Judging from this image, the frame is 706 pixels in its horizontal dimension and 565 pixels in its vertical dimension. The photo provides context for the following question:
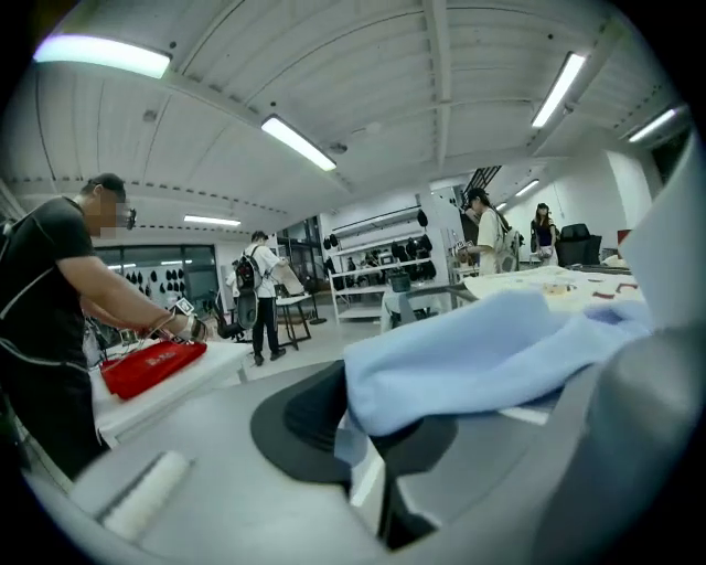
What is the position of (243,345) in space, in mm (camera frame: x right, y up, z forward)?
(-443, -288, 613)

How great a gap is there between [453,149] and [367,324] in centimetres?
363.3

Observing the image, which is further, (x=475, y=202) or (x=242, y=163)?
(x=242, y=163)

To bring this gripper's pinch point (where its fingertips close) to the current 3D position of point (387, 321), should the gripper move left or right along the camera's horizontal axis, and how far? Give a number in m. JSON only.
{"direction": "right", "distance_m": 0.474}

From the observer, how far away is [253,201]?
312.5 centimetres

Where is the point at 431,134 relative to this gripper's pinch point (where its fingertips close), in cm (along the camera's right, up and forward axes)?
(129.3, 228.0, 180.2)

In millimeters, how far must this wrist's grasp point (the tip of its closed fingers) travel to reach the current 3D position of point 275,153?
2837

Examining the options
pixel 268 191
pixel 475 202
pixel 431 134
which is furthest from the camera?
pixel 268 191

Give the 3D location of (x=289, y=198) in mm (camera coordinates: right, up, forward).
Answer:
(-1291, 1803, 3405)

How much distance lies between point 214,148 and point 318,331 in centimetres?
334.2

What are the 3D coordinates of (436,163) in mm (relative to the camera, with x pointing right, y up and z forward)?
(1726, 2228, 2624)

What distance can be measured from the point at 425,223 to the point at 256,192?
317.4 cm

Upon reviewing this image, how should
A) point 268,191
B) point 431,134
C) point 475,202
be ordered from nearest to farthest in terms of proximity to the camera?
point 475,202
point 431,134
point 268,191

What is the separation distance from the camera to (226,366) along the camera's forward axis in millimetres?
465

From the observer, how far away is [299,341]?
8.752 feet

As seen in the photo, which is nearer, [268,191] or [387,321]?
[387,321]

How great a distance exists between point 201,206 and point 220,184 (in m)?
0.90

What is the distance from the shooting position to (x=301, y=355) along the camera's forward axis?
6.949 feet

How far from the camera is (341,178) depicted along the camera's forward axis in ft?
9.96

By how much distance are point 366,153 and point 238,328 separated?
3598 mm

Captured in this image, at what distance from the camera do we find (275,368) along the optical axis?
1839mm

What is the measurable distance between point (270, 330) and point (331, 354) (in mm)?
861

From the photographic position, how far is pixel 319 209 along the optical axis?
3.87 meters

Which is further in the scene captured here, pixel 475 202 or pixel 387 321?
pixel 387 321

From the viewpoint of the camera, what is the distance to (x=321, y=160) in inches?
75.03

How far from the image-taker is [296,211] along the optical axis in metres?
4.16
